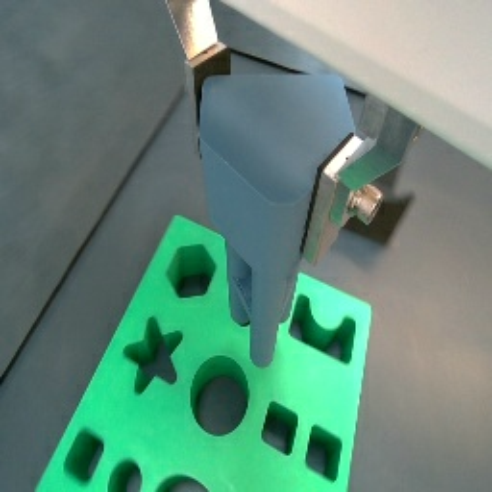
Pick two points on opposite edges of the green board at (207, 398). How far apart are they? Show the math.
Physical size ≈ 22.8 cm
Edges: (107, 351), (349, 464)
Size in pixels = √((349 - 107)² + (464 - 351)²) = 267 px
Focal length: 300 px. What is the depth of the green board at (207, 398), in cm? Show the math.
Depth = focal length × physical size / size in pixels = 300 × 22.8 / 267 = 25.6 cm
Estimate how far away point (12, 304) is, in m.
0.321
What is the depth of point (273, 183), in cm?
12.1
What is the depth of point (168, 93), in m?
0.519
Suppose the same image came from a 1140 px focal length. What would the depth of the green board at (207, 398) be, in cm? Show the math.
Depth = focal length × physical size / size in pixels = 1140 × 22.8 / 267 = 97.3 cm
